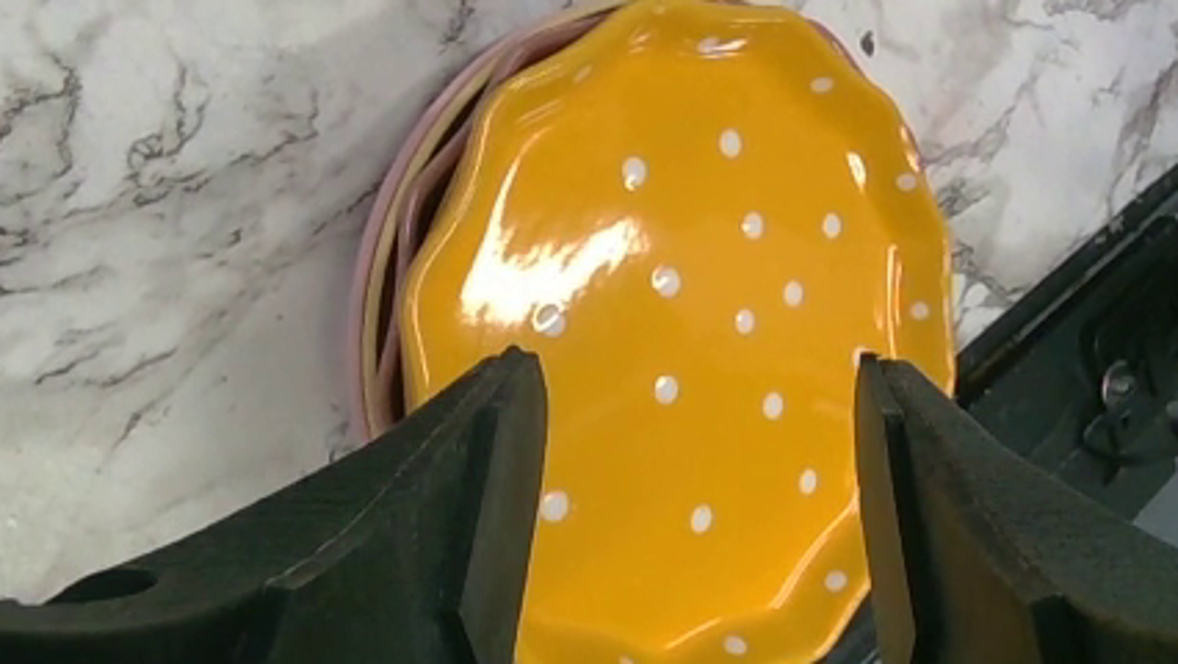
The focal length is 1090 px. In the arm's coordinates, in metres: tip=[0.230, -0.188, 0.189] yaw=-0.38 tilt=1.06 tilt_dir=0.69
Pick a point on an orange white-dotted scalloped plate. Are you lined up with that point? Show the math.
Orange white-dotted scalloped plate: at (692, 217)
Spot straight below the gripper: (283, 317)
Offset right in the image: about 0.097 m
Offset up in the image: about 0.027 m
Image right, in the arm's axes = (cos(yaw), sin(yaw)) = (cos(-0.38), sin(-0.38)) = (0.929, -0.371)
Image up, in the arm's axes = (-sin(yaw), cos(yaw)) = (0.371, 0.929)
Move = offset right * image right + offset up * image up = 0.097 * (0.929, -0.371) + 0.027 * (0.371, 0.929) = (0.100, -0.011) m
Goal = tip + move = (0.230, -0.188) + (0.100, -0.011) = (0.330, -0.199) m
Distance to move = sqrt(0.100^2 + (-0.011)^2) = 0.101 m
Lined up (within 0.02 m)? 0.101 >= 0.02, so no
